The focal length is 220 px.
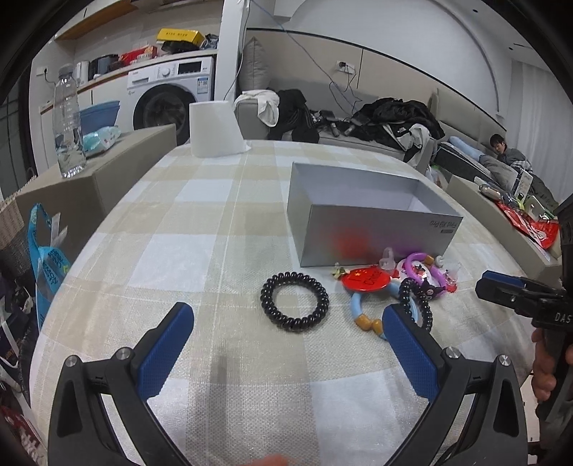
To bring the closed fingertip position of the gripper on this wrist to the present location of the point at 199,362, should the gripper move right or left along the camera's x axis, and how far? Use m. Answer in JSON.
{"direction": "left", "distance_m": 0.055}

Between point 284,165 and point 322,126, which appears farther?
point 322,126

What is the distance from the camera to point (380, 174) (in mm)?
248

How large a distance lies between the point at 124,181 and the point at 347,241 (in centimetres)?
41.0

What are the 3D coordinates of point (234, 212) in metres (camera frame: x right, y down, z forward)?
(-0.062, -0.039, 0.257)

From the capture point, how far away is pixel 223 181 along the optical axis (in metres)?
0.323

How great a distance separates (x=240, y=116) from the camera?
3.329ft

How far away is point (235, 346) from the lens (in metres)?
0.132

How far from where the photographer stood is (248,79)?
3.691ft

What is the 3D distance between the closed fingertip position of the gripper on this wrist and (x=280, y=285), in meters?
0.047

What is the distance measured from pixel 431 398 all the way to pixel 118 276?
0.231m

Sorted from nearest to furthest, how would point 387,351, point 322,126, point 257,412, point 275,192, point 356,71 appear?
point 257,412 → point 387,351 → point 275,192 → point 322,126 → point 356,71

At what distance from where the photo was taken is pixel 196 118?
36.5 centimetres

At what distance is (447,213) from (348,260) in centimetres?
14.4

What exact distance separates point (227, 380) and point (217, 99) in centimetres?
145.3

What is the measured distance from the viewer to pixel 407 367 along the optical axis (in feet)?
0.241

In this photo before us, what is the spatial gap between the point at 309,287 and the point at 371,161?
0.474 m

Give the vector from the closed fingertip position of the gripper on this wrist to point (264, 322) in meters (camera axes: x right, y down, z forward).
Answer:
(-0.015, 0.020, 0.018)

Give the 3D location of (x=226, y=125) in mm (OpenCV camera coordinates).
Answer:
(-125, -249, 403)

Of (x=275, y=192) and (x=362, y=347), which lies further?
(x=275, y=192)

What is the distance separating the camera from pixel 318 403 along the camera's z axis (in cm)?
10.6

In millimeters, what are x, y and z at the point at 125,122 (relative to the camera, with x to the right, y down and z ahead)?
(-1077, -816, 1010)

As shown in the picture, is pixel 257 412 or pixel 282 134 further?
pixel 282 134

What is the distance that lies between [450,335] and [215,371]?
0.191 m

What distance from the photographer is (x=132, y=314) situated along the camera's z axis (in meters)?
0.133

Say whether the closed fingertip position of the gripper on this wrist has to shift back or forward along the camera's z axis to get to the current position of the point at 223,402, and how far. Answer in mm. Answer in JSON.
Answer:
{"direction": "back", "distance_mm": 30}

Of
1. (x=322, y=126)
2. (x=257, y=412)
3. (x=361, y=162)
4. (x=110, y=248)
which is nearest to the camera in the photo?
(x=257, y=412)
